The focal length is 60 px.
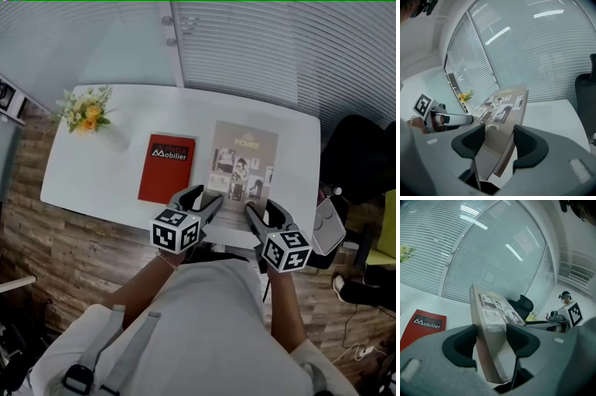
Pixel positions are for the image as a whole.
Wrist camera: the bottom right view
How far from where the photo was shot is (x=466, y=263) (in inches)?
14.71

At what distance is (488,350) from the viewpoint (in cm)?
6.2

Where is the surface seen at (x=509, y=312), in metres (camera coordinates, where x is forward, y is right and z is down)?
(0.149, 0.031, 0.038)

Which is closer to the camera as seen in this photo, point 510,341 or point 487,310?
point 510,341

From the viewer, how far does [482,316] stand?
0.322 ft

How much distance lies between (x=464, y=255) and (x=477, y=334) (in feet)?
1.692

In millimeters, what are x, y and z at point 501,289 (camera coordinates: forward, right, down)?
(675, 48, -96)

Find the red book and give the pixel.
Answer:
(420,324)

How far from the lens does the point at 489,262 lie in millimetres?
468

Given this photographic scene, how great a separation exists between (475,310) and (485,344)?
63 mm

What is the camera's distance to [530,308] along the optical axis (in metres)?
0.794

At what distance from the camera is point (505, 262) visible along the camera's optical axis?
0.535 meters

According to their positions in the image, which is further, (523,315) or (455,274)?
(523,315)

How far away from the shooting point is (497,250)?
0.443 meters

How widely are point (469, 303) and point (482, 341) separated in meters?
0.525

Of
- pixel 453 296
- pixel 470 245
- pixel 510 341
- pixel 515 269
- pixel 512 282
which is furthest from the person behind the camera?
pixel 512 282

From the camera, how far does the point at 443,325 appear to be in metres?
0.178

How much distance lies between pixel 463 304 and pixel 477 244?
52.6cm
